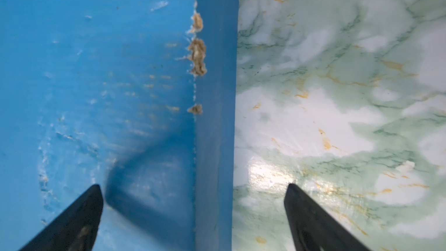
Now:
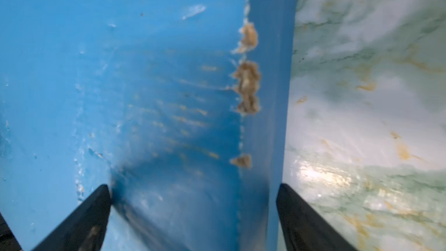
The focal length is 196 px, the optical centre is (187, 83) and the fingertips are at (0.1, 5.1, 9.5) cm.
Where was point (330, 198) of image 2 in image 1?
[278, 185]
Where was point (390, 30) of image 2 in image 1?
[316, 53]
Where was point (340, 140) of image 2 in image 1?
[284, 137]
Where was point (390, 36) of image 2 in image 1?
[317, 58]
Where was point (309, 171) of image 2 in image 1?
[262, 164]
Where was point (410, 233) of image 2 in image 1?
[332, 205]
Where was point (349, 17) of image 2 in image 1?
[290, 42]
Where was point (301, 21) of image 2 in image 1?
[256, 42]
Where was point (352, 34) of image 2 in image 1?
[292, 54]
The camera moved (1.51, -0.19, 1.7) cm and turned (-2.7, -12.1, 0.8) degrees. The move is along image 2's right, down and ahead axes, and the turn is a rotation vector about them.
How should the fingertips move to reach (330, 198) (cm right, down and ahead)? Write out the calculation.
Same point in image 1: (278, 185)
Lens distortion: small
Without the rotation = (278, 185) rotated by (2.7, 12.1, -0.8) degrees = (333, 184)
Shift in y = 184 − 198 = -14 px
Pixels from centre = 184 − 83 = 101 px
Depth = (focal length × move down − pixels from centre × move ahead) / shift = (196 × (-0.19) − 101 × 1.7) / (-14) = (-37.24 − 171.7) / (-14) = -208.94 / (-14) = 14.9 cm
Right of the camera ≈ 10.8 cm
Down from the camera ≈ 8.2 cm
From the fingertips = (right, down, depth) − fingertips = (10.8, 8.2, 14.9) − (0.1, 5.1, 9.5) = (10.7, 3.1, 5.4) cm
Between the fingers? no
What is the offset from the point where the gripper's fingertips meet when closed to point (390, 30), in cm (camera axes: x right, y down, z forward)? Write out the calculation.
Same point in image 1: (316, 53)
Lens distortion: small
Without the rotation = (316, 53) rotated by (2.7, 12.1, -0.8) degrees = (387, 34)
Shift in y = 34 − 30 = 4 px, too small to triangulate
Depth by eye ≈ 11.8 cm
Right of the camera ≈ 12.2 cm
Down from the camera ≈ -3.0 cm
From the fingertips = (right, down, depth) − fingertips = (12.2, -3.0, 11.8) − (0.1, 5.1, 9.5) = (12.1, -8.1, 2.3) cm
Between the fingers? no
